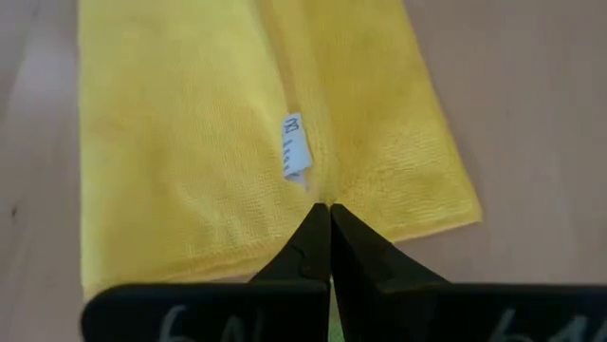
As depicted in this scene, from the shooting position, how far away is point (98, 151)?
6.83 inches

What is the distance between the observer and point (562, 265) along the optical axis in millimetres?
136

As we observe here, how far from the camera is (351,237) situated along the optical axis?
81 mm

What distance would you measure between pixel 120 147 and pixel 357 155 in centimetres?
12.9

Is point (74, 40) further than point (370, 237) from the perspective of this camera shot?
Yes

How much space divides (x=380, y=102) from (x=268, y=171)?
0.069 metres

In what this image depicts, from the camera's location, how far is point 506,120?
0.511 ft

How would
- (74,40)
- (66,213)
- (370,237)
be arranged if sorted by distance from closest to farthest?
(370,237) → (66,213) → (74,40)

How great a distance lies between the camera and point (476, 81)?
0.537ft

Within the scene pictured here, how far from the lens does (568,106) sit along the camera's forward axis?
15.3 cm

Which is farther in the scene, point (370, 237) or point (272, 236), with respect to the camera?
point (272, 236)

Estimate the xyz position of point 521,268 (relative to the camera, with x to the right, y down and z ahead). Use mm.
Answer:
(98, 44, 137)

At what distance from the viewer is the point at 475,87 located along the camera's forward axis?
163 mm

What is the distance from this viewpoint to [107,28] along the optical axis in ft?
0.661

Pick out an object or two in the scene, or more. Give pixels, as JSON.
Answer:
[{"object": "white label", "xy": [295, 151]}]

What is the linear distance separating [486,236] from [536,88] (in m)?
0.082

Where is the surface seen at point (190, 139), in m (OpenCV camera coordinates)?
(-0.060, -0.017, 0.169)

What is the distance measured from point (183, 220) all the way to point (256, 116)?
0.065 metres
